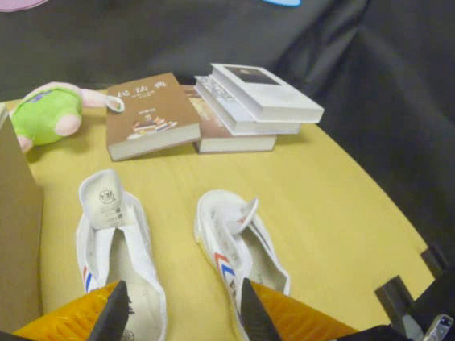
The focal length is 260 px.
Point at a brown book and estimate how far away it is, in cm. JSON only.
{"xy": [155, 124], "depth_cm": 44.9}
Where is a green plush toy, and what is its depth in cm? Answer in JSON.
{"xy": [47, 112], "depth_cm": 38.0}
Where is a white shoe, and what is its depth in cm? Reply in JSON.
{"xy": [111, 239], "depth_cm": 25.4}
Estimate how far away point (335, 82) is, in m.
0.943
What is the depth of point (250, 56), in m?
0.813
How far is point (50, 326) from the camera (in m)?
0.089
